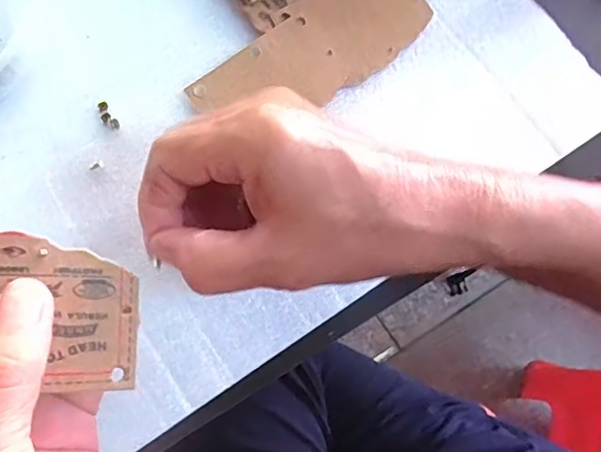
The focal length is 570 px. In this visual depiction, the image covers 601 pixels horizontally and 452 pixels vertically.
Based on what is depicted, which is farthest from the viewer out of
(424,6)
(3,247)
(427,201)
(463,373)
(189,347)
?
(463,373)

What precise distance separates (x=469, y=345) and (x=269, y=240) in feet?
2.969

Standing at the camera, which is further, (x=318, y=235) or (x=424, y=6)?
(x=424, y=6)

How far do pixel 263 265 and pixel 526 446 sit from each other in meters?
0.332

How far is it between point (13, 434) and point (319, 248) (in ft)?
0.376

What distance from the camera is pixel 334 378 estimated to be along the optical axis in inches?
18.34

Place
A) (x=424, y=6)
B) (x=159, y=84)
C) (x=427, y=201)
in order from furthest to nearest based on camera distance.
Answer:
(x=424, y=6) > (x=159, y=84) > (x=427, y=201)

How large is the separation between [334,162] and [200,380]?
124 mm

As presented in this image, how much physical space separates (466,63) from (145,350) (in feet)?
0.747

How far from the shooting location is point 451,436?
43.9cm

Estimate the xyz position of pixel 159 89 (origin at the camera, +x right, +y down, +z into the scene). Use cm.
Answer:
(-7.3, -7.1, 29.8)

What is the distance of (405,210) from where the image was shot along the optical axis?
20.6cm

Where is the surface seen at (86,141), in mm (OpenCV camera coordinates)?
(-109, -43, 287)

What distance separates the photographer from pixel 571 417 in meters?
0.891

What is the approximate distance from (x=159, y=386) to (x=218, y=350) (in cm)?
3.2

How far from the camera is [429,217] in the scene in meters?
0.208

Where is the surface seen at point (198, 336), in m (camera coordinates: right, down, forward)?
(-0.049, 0.053, 0.267)

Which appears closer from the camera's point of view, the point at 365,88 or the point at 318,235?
the point at 318,235

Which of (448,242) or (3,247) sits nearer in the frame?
(3,247)

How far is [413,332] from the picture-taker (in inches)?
41.51

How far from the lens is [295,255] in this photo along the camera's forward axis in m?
0.204

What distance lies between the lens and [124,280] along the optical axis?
19.8 cm

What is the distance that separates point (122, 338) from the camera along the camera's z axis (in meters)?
0.197
